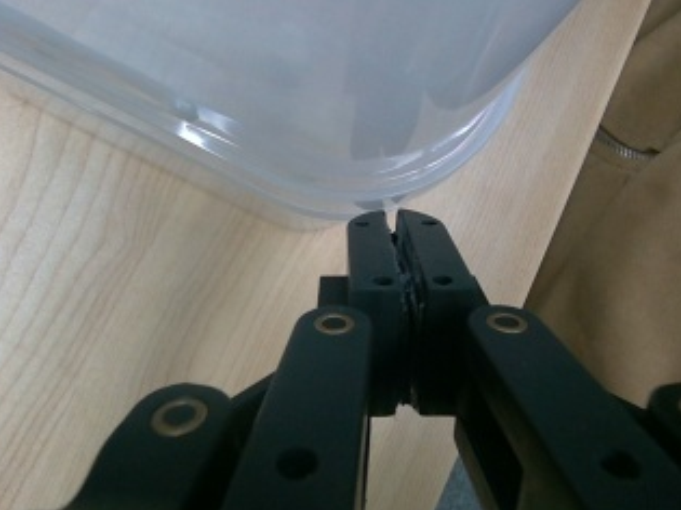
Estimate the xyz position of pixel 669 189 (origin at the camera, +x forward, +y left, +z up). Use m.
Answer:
(0.210, -0.152, 0.030)

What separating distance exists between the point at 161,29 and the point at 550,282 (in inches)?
9.14

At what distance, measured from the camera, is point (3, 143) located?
7.98 inches

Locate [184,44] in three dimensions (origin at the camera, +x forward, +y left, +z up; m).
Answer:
(0.213, 0.070, 0.095)

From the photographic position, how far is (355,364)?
0.07 metres

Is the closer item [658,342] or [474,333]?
[474,333]

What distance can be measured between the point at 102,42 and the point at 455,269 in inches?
7.77

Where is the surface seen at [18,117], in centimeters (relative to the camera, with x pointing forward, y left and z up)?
(20.4, 13.7, 5.9)

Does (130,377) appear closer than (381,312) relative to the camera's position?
No

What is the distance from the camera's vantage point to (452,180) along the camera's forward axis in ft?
0.76

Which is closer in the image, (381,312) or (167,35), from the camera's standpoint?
(381,312)

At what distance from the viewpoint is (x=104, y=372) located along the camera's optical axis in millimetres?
205

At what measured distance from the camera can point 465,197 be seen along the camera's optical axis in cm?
23.1

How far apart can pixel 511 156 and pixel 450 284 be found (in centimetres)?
17.1

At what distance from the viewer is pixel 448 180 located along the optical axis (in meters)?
0.23

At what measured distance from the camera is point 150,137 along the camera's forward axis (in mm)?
210

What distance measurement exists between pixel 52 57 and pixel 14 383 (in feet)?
0.46

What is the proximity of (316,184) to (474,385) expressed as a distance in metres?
0.15

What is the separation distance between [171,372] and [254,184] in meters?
0.09

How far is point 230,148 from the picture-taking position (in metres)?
0.21

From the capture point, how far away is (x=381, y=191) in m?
0.22
